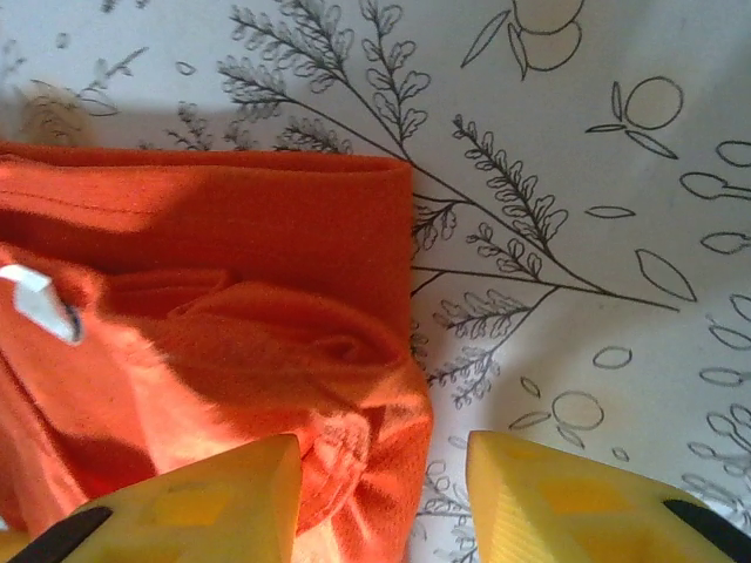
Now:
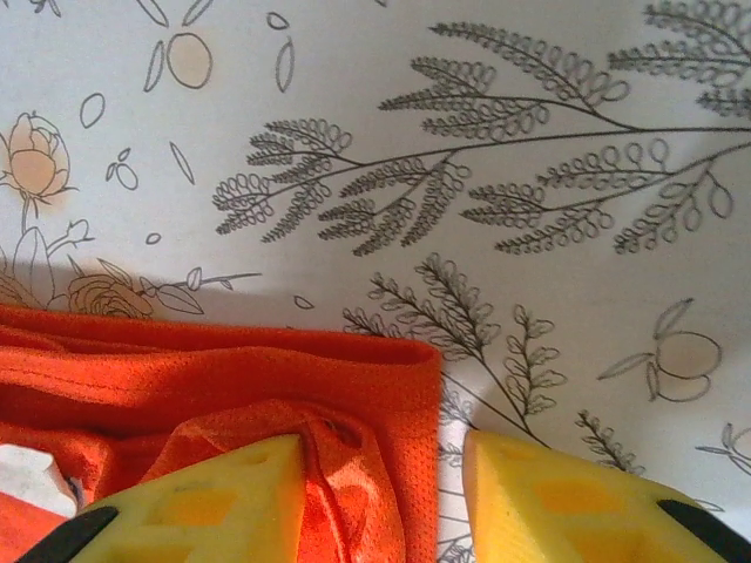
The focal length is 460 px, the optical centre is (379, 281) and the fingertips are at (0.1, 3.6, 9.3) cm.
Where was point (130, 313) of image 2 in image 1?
[69, 133]
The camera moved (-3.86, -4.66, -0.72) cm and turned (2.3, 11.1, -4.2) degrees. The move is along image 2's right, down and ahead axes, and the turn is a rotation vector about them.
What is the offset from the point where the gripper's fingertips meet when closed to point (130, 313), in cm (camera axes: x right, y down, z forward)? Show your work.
Same point in image 1: (69, 133)
Lens distortion: small
Without the rotation = (69, 133) rotated by (-2.3, -11.1, 4.2) degrees = (-62, 101)
Parallax in y = 101 - 313 = -212 px
Pixels from centre = 101 - 281 = -180 px
Depth = (focal length * move down - pixels from centre * move ahead) / parallax = (460 * (-4.66) - (-180) * (-0.72)) / (-212) = (-2143.6 - 129.6) / (-212) = -2273.2 / (-212) = 10.7 cm
Right of the camera = (x - centre x) * depth / focal length = (130 - 379) * 10.7 / 460 = -5.8 cm
Down from the camera = (y - centre y) * depth / focal length = (313 - 281) * 10.7 / 460 = 0.7 cm
Offset = (right, down, depth) - fingertips = (-5.8, 0.7, 10.7) - (0.1, 3.6, 9.3) = (-5.9, -2.9, 1.4) cm
Would the fingertips close on that exact spot? no
